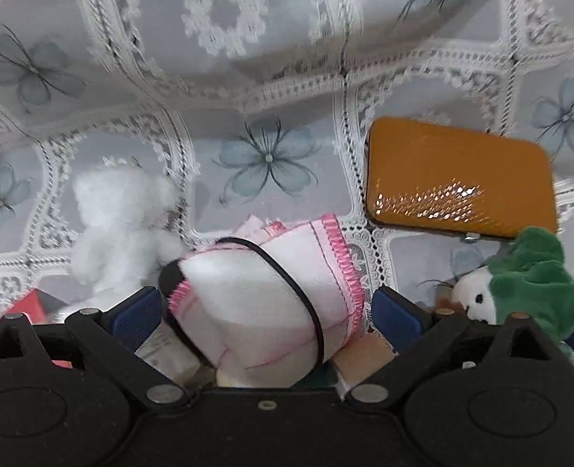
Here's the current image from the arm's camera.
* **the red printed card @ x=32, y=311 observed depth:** 146 millimetres
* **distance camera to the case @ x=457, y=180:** 215 millimetres
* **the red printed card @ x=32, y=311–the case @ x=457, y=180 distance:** 271 millimetres
